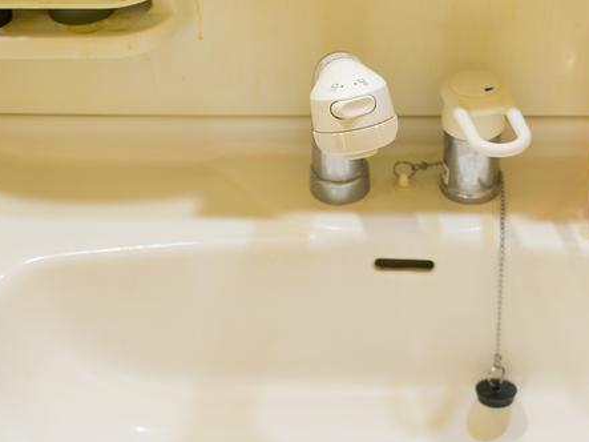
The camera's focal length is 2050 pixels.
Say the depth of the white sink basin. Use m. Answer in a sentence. The depth is 1.62m.
